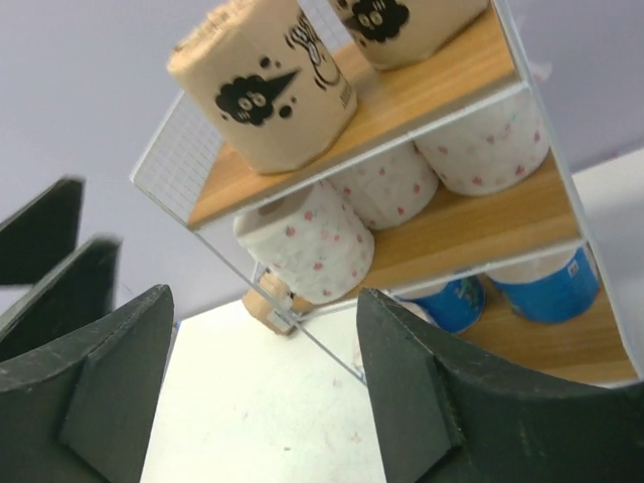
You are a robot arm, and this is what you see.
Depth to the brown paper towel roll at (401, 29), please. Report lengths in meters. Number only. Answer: 0.311
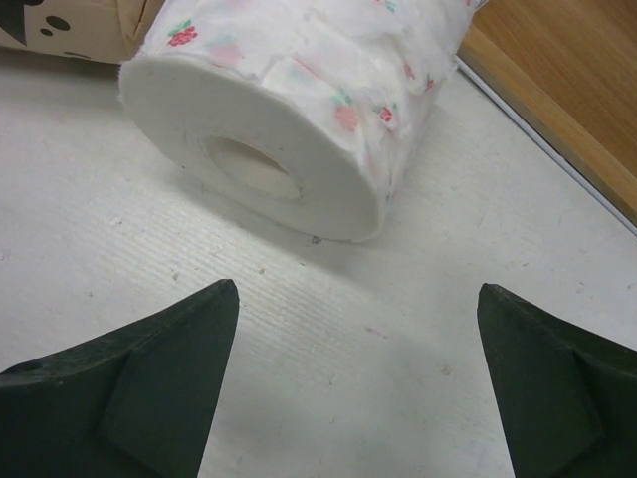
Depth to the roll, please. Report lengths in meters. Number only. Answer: 0.124
